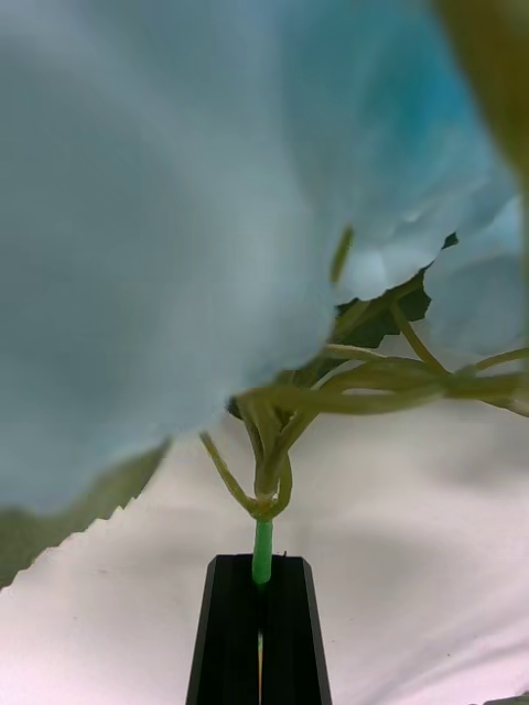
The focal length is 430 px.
pixel (505, 638) z distance from camera: 15.4 cm
pixel (133, 516) depth (from camera): 11.7 cm
camera-to-pixel (399, 584) distance: 13.8 cm
pixel (310, 530) distance from viewpoint: 12.5 cm
depth reading for pixel (405, 499): 12.3 cm
point-to-point distance pixel (405, 499)–pixel (505, 638): 8.3 cm
distance camera to pixel (422, 474): 12.0 cm
